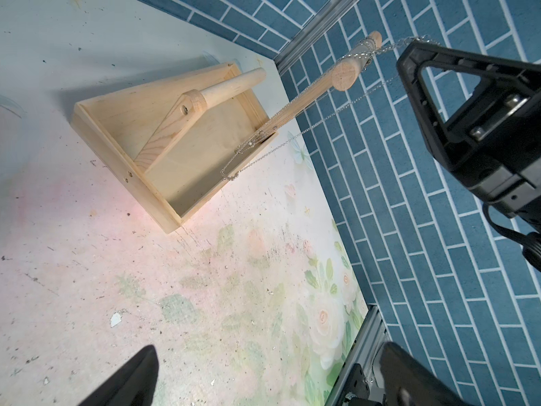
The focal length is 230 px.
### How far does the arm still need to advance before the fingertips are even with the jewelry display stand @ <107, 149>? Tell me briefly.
18.7 centimeters ahead.

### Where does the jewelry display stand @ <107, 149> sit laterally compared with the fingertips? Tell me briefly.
Roughly 17.4 centimeters left for the jewelry display stand @ <107, 149>.

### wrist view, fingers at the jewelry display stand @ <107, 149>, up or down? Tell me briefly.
Up, toward the jewelry display stand @ <107, 149>.

